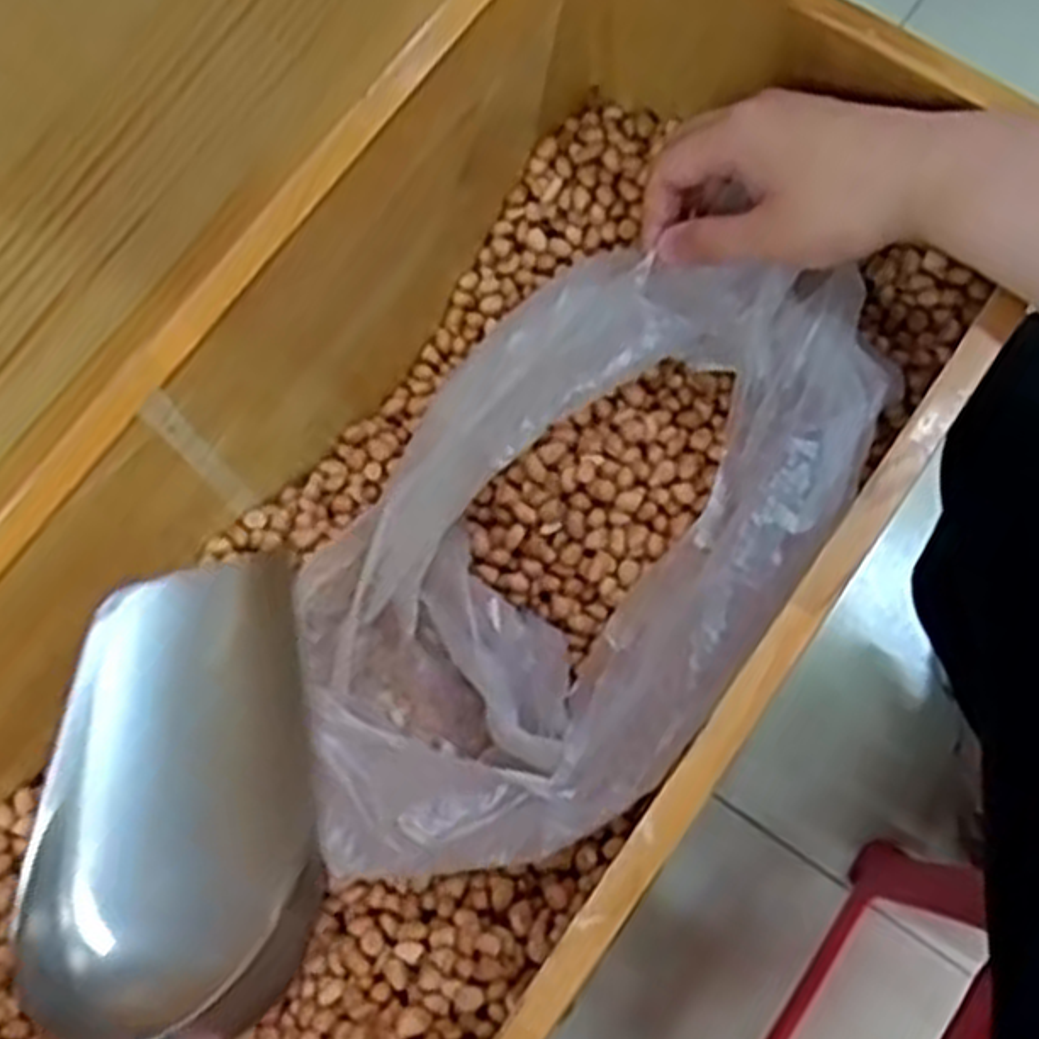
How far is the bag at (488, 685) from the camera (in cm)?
54.7
